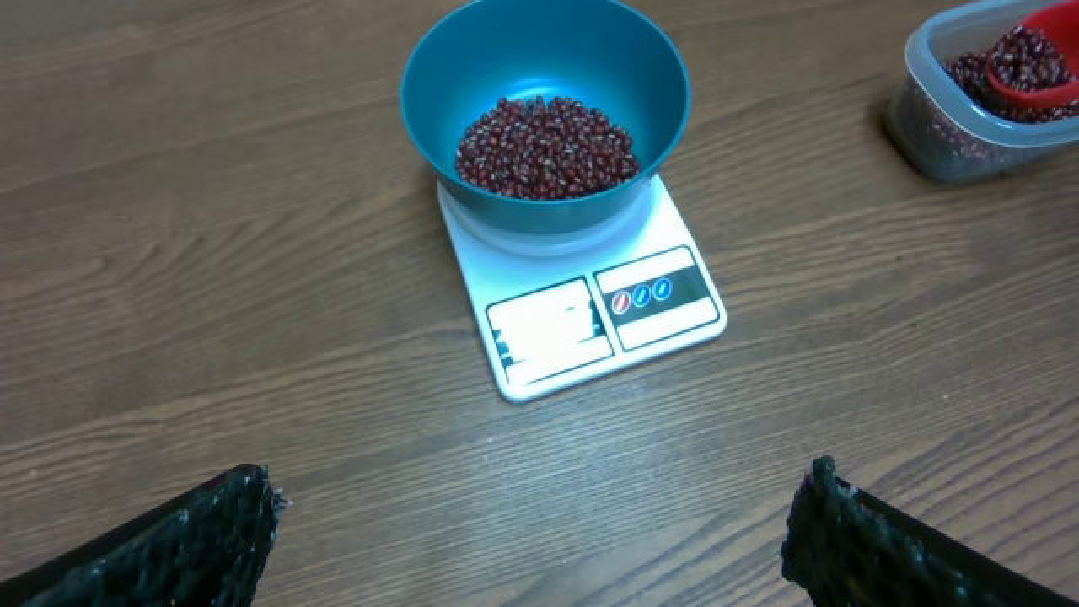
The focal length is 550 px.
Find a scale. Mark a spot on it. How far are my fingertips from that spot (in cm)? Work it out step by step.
Where the fingertips would meet: at (536, 498), depth ≈ 9.5 cm
Scale: at (594, 297), depth ≈ 34.9 cm
Forward = object depth − fingertip depth = 34.9 − 9.5 = 25.4 cm
Right of the fingertips ≈ 3.4 cm
Down from the fingertips ≈ -3.8 cm
Total distance = √(forward² + right² + down²) = √(25.4² + 3.4² + (-3.8)²) = 25.9 cm
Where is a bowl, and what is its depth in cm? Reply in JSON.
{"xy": [515, 49], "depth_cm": 37.2}
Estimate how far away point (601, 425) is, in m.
0.335
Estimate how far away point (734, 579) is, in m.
0.299
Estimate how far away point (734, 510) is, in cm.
31.4
